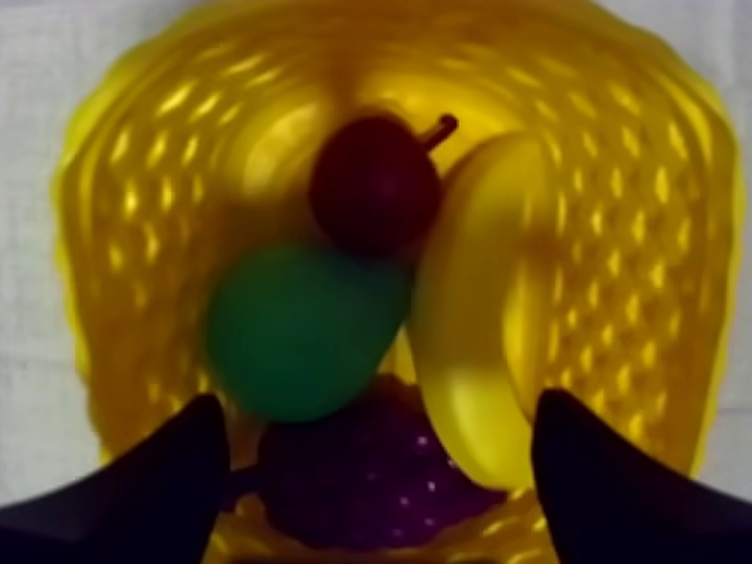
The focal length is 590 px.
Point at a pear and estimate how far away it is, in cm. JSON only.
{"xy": [294, 330], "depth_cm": 17.9}
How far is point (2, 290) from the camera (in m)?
0.215
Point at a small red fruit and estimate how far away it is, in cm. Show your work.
Location: (371, 185)
Opposite edges: (362, 252), (391, 116)
Apparent size = √((391 - 362)² + (252 - 116)²) = 139 px
True size ≈ 4.6 cm
Distance = focal length · true size / apparent size = 590 · 4.6 / 139 = 19.5 cm
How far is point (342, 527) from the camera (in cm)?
21.2
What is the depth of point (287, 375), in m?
0.181
